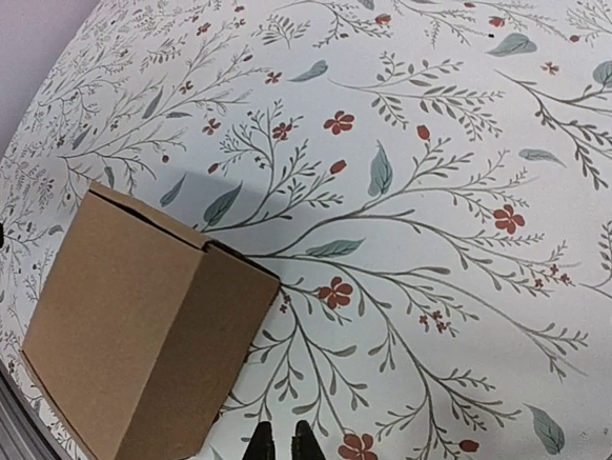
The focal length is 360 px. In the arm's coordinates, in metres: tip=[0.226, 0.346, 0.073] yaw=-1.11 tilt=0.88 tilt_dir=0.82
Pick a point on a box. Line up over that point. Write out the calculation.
Box: pixel (150, 311)
Where the gripper would land: (336, 415)
Offset right in the picture ~ -0.053 m
Offset up in the picture ~ 0.042 m
Picture right, in the arm's axes = (cos(yaw), sin(yaw)) = (cos(-1.11), sin(-1.11)) = (0.445, -0.896)
Picture up, in the arm's axes = (-sin(yaw), cos(yaw)) = (0.896, 0.445)
Move = offset right * picture right + offset up * picture up = -0.053 * (0.445, -0.896) + 0.042 * (0.896, 0.445) = (0.014, 0.066) m
Goal = tip + move = (0.226, 0.346) + (0.014, 0.066) = (0.240, 0.412) m
Length of the move = sqrt(0.014**2 + 0.066**2) = 0.067 m
Lined up before the move (within 0.02 m)? 0.067 >= 0.02, so no
